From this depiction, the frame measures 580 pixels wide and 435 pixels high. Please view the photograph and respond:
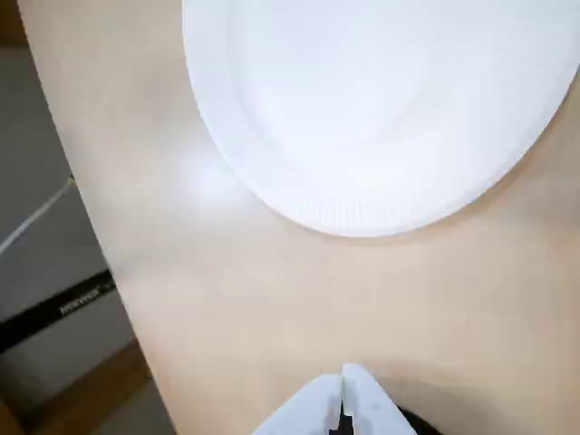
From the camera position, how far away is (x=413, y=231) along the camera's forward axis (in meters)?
0.172

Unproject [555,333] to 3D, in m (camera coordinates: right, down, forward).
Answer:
(0.148, 0.049, 0.157)

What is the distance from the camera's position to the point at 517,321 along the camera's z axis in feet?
0.539

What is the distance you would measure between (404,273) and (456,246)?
3.2 cm

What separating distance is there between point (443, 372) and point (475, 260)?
0.083 metres

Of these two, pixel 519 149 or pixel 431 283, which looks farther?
pixel 431 283

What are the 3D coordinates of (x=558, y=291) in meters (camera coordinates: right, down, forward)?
(0.141, 0.026, 0.149)

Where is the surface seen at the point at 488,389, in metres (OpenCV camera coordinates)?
(0.134, 0.091, 0.188)

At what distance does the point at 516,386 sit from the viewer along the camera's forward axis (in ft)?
0.586

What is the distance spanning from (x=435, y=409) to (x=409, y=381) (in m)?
0.025

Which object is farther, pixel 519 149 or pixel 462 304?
pixel 462 304

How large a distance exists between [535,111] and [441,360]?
0.147 meters

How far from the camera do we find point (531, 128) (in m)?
0.122

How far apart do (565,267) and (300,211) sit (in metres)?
0.131

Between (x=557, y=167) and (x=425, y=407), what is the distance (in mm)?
172

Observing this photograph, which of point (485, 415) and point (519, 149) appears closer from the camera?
point (519, 149)

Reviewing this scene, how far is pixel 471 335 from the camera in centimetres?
18.0

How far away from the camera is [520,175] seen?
0.137 meters

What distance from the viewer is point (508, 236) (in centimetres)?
15.0

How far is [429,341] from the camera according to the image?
0.641 feet

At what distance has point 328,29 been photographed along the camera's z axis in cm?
14.7
